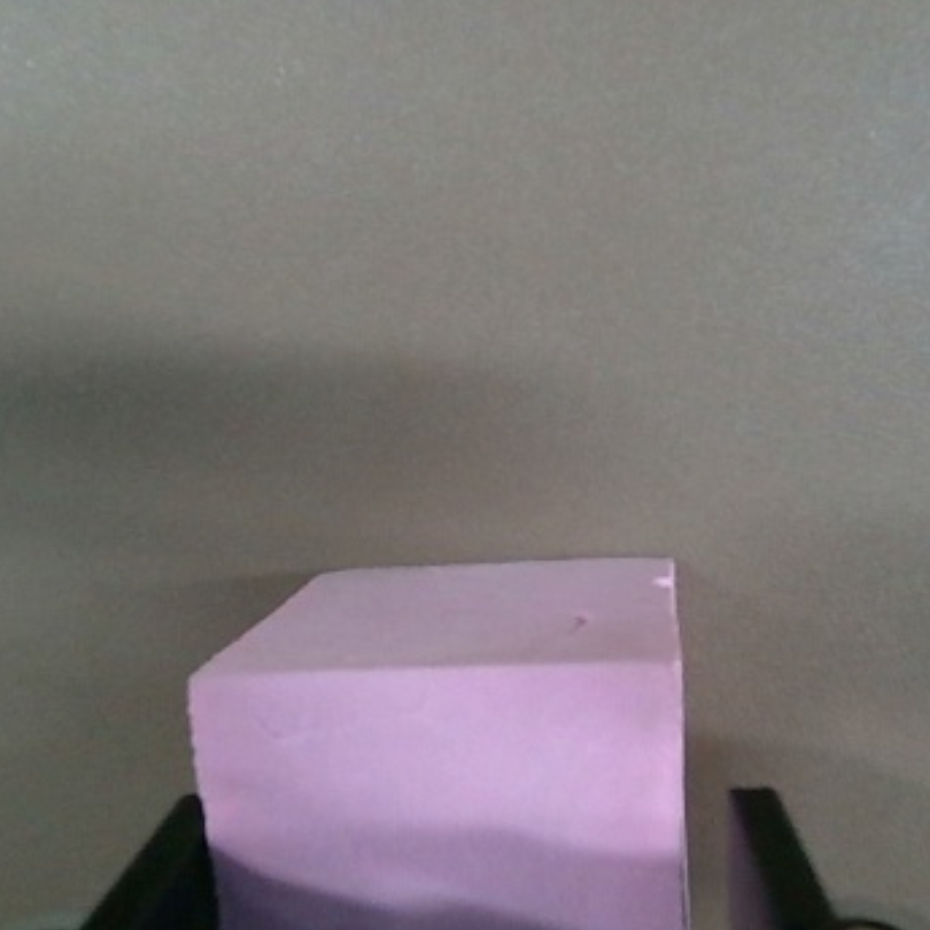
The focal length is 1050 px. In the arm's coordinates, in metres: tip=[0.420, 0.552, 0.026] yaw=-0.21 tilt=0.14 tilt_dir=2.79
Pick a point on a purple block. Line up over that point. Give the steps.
Purple block: at (451, 791)
Where the gripper would land: (482, 820)
Gap right in the image ≈ 0.003 m
Gap up in the image ≈ 0.019 m
Image right, in the arm's axes = (cos(yaw), sin(yaw)) = (cos(-0.21), sin(-0.21)) = (0.978, -0.208)
Image up, in the arm's axes = (-sin(yaw), cos(yaw)) = (0.208, 0.978)
Move = gap right × image right + gap up × image up = 0.003 × (0.978, -0.208) + 0.019 × (0.208, 0.978) = (0.007, 0.018) m
Goal = tip + move = (0.420, 0.552) + (0.007, 0.018) = (0.427, 0.570) m
Length of the move = √(0.007² + 0.018²) = 0.019 m
Lined up already (within 0.02 m)? 0.019 < 0.02, so yes
